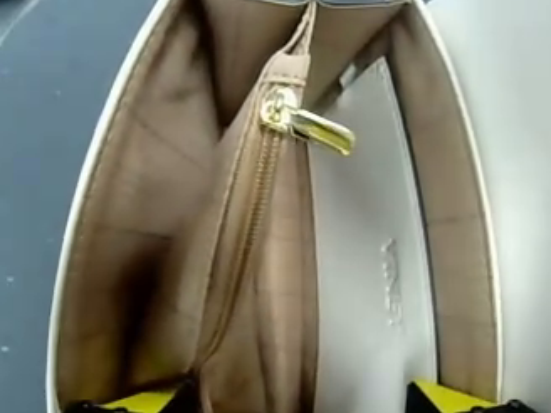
Question: distance camera point x=57, y=202
(Unit: cm)
Answer: Looking through the camera, point x=57, y=202 is about 16.9 cm away.

Question: Could you work out the distance between point x=88, y=123 and point x=57, y=202, in cm?
Answer: The distance from point x=88, y=123 to point x=57, y=202 is 4.7 cm.

Question: Please give distance of point x=110, y=34 from point x=49, y=56. (Unit: cm)
Answer: The direct distance between point x=110, y=34 and point x=49, y=56 works out to 4.3 cm.

Question: From the camera, how far is point x=88, y=123, in cm?
Answer: The estimated depth of point x=88, y=123 from the camera is 18.0 cm.

